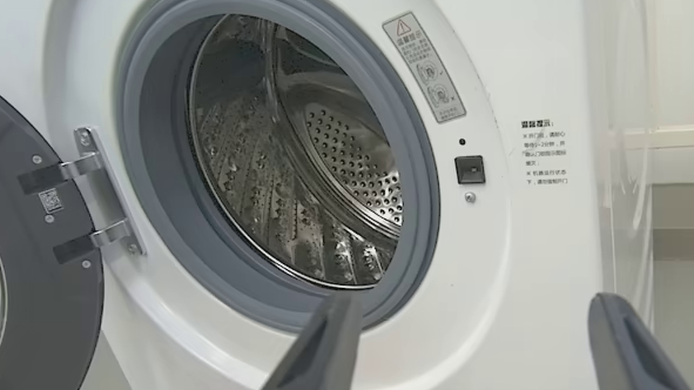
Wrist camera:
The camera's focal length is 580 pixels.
Measured from the camera, the point at x=59, y=93 is 58.3 centimeters away.
From the lens, the point at x=397, y=361 is about 51.8 centimeters away.
In this image, the depth of the point at x=191, y=152 is roughly 62.0 centimeters.
